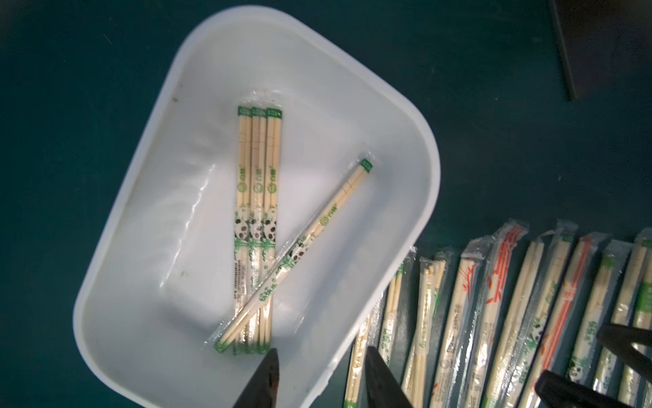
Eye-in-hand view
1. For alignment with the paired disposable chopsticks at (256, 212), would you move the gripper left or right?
left
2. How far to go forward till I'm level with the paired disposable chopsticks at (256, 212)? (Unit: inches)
4.4 inches
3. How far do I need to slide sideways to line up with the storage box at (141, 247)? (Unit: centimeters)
left by 14.3 centimeters
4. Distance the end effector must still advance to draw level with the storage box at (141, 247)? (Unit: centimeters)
8.7 centimeters
